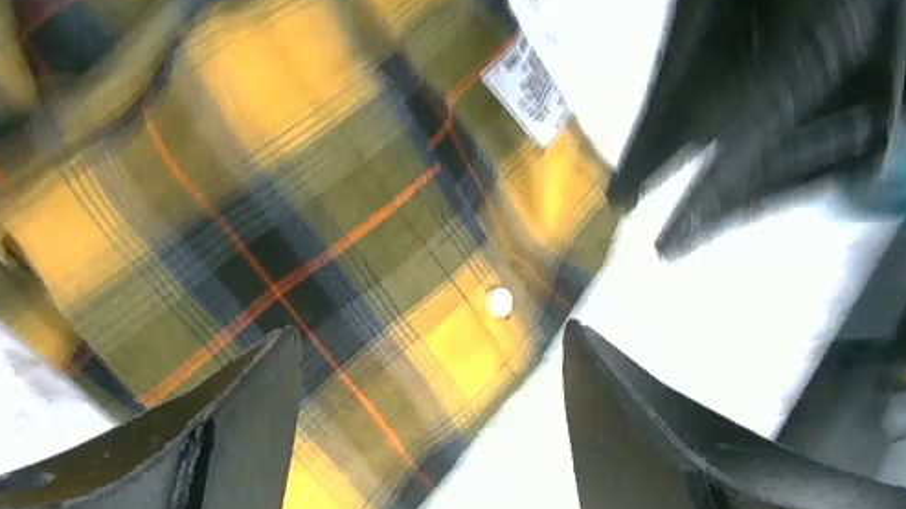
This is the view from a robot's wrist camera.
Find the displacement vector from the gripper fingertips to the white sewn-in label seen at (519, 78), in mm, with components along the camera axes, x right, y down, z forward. (41, -103, 194)
